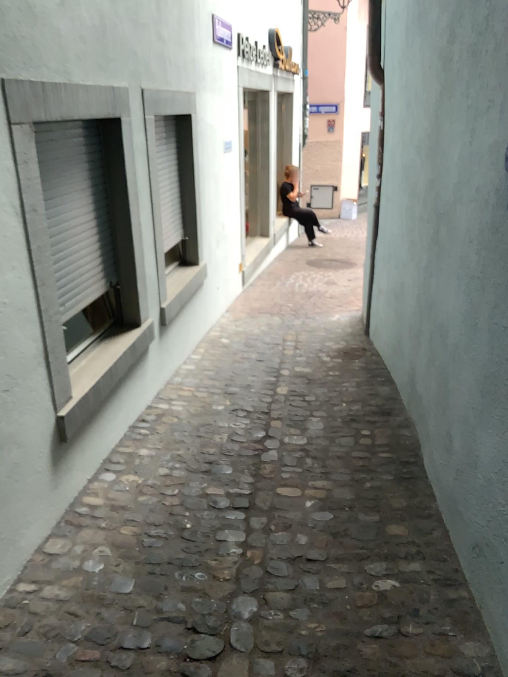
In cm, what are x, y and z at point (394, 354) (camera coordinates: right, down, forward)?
(99, 16, 396)

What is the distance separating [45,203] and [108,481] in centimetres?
133

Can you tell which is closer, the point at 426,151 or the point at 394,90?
the point at 426,151

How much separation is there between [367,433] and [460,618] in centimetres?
136

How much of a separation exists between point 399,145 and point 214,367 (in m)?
2.01

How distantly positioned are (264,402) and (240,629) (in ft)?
6.04

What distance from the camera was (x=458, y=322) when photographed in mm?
2420

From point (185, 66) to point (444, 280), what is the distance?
8.58ft

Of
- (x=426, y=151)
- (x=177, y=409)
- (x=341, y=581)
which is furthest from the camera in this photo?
(x=177, y=409)

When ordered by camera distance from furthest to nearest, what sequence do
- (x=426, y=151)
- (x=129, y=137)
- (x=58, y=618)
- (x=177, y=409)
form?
1. (x=177, y=409)
2. (x=129, y=137)
3. (x=426, y=151)
4. (x=58, y=618)

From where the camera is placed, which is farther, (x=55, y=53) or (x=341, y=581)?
(x=55, y=53)

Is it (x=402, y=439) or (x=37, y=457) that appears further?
(x=402, y=439)

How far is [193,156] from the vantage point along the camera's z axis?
4.43 m

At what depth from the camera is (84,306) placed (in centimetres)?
326

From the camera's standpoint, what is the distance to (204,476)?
2.85 meters

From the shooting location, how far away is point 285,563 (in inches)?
88.2

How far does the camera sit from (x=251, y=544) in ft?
7.70

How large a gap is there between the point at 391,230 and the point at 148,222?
1.74 m

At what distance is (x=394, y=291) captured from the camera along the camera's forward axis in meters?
3.99

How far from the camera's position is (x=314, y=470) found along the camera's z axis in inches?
114

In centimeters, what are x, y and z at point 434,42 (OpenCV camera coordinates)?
(88, -141, 277)

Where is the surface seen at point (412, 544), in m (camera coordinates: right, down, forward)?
(0.65, 0.88, 2.32)

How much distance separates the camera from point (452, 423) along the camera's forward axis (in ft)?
7.82
